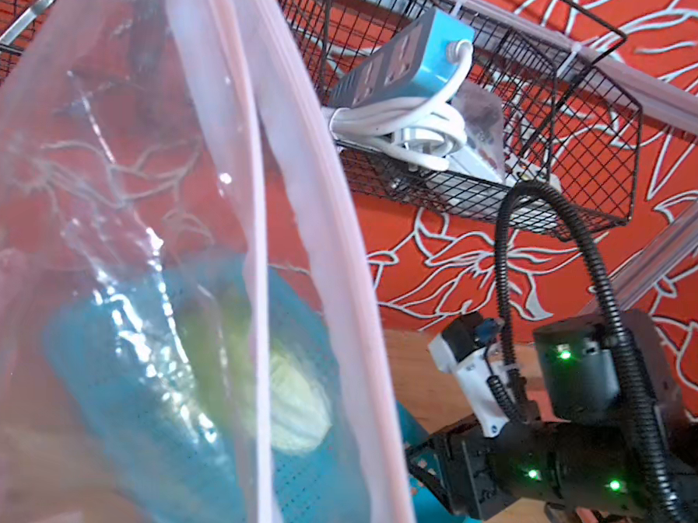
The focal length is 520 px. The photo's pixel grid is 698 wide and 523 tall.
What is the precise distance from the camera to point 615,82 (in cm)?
61.1

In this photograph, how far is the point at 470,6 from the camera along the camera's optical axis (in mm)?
500

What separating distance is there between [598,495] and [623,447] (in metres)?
0.034

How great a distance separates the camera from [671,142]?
2.469 ft

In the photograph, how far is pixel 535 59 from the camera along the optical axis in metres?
0.561

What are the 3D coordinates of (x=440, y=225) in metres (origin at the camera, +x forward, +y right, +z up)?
(0.718, 0.111, 0.041)

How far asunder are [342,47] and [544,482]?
1.237 feet

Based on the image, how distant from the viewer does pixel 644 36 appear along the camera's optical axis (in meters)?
0.620

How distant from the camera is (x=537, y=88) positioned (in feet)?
1.943

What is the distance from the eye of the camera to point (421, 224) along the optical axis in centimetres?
70.3

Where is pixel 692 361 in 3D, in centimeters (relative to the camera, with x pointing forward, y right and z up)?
(84.7, 49.1, -14.3)

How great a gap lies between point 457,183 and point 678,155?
0.480m

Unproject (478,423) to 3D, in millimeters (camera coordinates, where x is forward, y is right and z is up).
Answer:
(431, 99, -123)

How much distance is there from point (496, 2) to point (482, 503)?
418 millimetres

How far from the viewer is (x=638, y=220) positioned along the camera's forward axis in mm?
840

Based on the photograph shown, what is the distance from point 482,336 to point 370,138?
0.167m

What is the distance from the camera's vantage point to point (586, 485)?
0.353 meters
